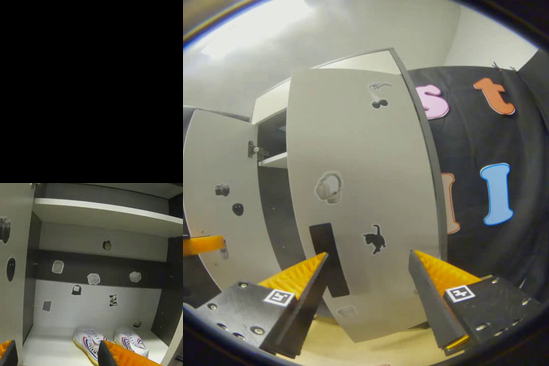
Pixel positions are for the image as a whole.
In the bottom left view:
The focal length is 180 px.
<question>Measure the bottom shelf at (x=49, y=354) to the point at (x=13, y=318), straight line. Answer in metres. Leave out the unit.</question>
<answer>0.257</answer>
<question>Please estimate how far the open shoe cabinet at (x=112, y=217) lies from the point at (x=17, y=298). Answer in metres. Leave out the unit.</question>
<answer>0.301</answer>
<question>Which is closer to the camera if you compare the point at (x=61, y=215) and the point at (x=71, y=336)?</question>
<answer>point at (x=61, y=215)</answer>
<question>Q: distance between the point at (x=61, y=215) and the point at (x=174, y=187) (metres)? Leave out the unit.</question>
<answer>0.378</answer>
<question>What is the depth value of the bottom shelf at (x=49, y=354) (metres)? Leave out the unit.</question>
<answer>0.453</answer>
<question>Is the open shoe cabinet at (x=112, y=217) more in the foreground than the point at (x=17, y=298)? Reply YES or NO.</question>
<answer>NO</answer>
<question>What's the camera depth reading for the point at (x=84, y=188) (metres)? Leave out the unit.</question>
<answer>0.573</answer>
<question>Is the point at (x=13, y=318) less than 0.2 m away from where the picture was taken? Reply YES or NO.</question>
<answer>NO</answer>
